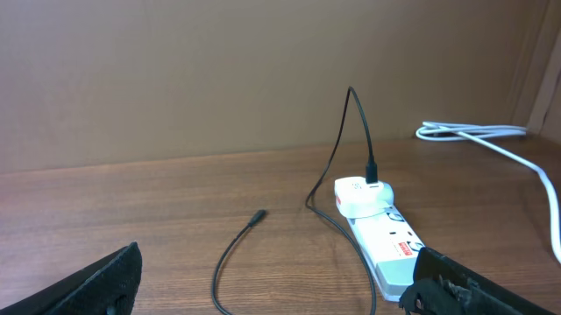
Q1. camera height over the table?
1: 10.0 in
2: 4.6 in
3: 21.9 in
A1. 1: 10.0 in

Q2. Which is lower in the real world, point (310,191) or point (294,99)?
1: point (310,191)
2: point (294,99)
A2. 1: point (310,191)

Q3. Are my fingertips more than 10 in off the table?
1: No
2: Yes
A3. 1: No

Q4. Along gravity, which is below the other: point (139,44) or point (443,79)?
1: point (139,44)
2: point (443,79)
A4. 2: point (443,79)

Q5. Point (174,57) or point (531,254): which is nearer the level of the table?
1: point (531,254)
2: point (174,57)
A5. 1: point (531,254)

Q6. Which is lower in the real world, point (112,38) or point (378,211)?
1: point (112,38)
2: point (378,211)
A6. 2: point (378,211)

